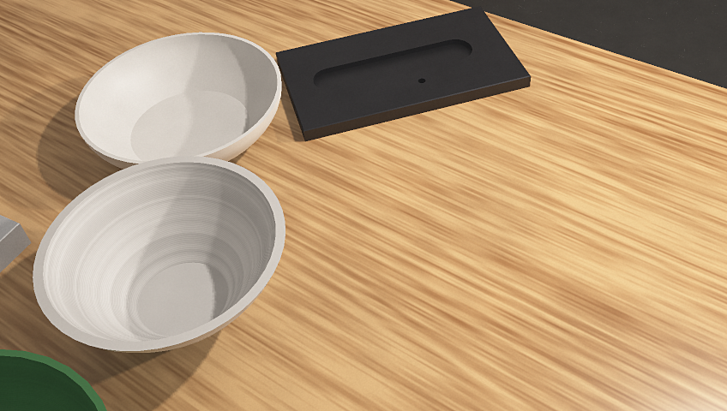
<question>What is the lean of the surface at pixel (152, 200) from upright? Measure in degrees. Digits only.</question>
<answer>35</answer>
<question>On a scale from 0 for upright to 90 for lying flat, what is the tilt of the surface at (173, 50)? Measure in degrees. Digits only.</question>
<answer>24</answer>
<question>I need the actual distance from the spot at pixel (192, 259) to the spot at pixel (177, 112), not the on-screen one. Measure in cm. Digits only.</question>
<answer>13</answer>
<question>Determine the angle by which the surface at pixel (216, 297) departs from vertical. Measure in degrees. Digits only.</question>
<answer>90</answer>
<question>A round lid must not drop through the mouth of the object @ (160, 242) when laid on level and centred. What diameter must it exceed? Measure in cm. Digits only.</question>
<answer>11</answer>
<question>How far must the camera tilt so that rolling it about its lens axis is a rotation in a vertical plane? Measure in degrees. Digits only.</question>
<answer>47</answer>
